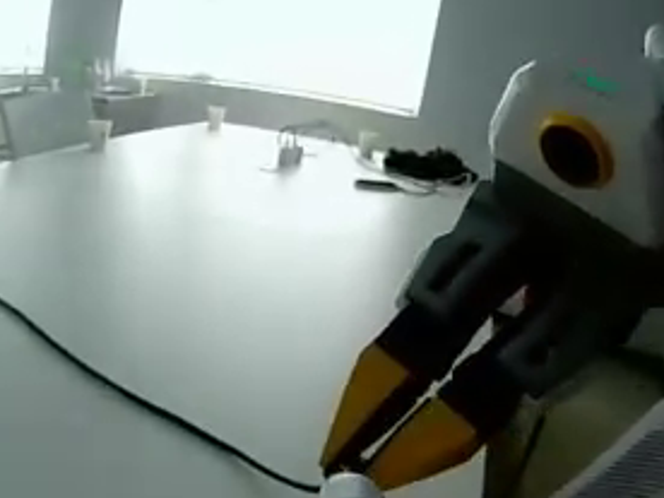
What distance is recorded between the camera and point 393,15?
2.342 metres

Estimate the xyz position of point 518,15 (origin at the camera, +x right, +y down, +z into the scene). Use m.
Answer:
(0.842, -1.105, 2.079)

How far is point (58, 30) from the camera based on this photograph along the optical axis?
2.961m

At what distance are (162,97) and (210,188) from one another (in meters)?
2.008

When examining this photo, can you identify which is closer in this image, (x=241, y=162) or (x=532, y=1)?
(x=241, y=162)

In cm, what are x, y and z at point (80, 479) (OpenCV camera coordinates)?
(-18.4, 16.1, 30.8)

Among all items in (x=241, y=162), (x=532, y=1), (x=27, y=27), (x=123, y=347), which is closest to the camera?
(x=123, y=347)

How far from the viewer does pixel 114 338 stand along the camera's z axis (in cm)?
49.2

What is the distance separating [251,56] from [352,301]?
2.328 meters

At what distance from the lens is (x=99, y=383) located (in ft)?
1.366

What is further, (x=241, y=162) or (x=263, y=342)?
(x=241, y=162)

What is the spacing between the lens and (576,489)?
283mm

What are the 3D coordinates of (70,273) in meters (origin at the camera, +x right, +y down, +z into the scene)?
(-0.346, 0.023, 0.615)

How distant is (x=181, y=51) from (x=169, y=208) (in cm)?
222.1

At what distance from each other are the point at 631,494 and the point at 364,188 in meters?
1.116

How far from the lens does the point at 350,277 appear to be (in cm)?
74.0

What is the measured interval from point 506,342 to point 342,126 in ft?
8.018

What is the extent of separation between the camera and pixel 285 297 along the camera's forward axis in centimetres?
64.5

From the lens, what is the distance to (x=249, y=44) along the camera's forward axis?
263.2 centimetres

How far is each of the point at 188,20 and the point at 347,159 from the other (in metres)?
1.687

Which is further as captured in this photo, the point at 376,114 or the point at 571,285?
the point at 376,114

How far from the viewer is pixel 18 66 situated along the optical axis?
3.148 metres

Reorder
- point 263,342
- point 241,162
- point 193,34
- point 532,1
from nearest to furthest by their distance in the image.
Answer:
point 263,342
point 241,162
point 532,1
point 193,34
